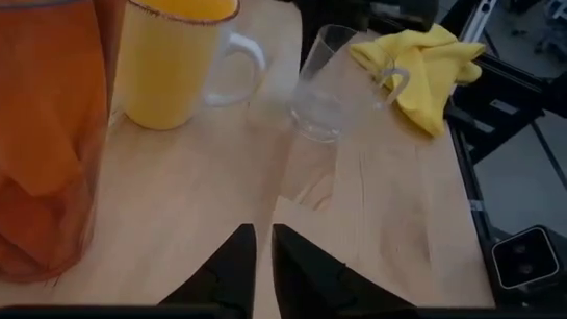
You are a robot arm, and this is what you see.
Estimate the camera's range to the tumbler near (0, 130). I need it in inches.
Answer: 4
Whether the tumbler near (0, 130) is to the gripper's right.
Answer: no
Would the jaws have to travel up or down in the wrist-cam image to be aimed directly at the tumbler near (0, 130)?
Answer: up
